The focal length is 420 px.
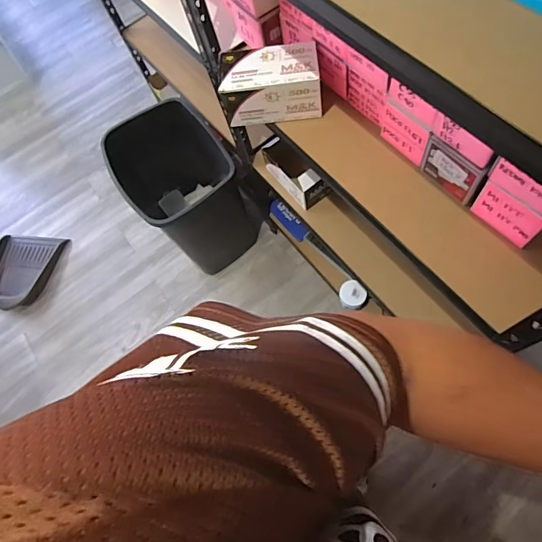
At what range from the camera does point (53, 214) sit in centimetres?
176.8

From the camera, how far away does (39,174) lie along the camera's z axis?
6.042ft

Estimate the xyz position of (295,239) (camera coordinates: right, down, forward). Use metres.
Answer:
(0.086, -0.118, 1.423)

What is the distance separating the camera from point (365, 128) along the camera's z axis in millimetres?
748

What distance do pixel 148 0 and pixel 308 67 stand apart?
55.9 cm

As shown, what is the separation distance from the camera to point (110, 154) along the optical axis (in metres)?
1.294

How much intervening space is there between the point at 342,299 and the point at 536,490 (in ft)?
2.474

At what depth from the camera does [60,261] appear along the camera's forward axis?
66.83 inches

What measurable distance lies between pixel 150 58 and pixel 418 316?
48.42 inches

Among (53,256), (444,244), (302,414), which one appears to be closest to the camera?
(302,414)

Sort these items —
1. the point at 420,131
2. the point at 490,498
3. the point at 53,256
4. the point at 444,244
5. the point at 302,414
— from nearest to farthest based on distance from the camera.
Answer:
the point at 302,414, the point at 420,131, the point at 444,244, the point at 490,498, the point at 53,256

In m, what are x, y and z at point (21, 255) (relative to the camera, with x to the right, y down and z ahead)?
(-0.959, -0.081, 1.703)

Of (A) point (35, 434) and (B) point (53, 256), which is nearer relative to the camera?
(A) point (35, 434)

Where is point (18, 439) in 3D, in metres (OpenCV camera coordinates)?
(-0.076, 0.049, 0.143)

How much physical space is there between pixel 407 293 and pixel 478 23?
678mm

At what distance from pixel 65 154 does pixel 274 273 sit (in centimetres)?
107.3

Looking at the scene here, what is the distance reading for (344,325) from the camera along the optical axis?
28.5 centimetres

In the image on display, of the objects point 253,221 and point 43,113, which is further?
point 43,113

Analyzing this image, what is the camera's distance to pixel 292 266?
158.4cm

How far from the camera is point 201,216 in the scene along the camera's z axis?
1.404 meters

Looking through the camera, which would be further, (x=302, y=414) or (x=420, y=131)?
(x=420, y=131)

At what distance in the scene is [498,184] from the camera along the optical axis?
0.561 meters

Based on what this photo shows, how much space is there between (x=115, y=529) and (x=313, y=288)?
1.401 meters
